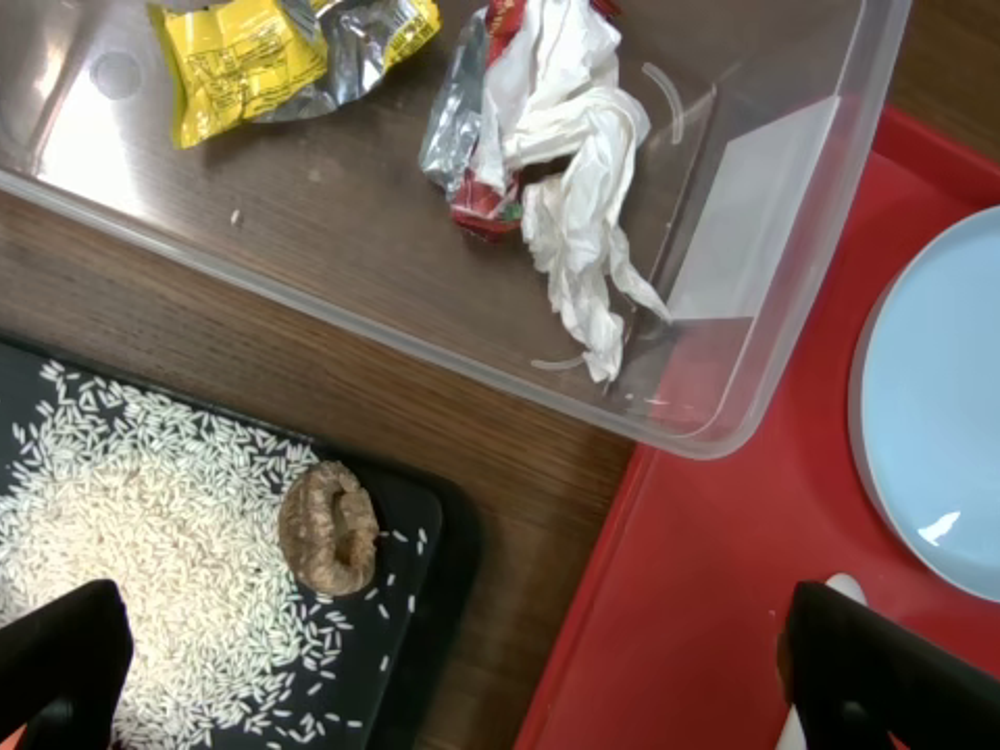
Operator: If this photo were rotated a quarter turn anticlockwise, which part would the red tray at column 740, row 523 end up in, top or bottom?
Robot: top
Operator: To approach the yellow wrapper at column 244, row 59 from its side facing toward the gripper, should you come in from the left or right, in the camera's view?
Robot: right
Operator: Is the left half of the image free of the yellow wrapper at column 244, row 59?
Robot: no
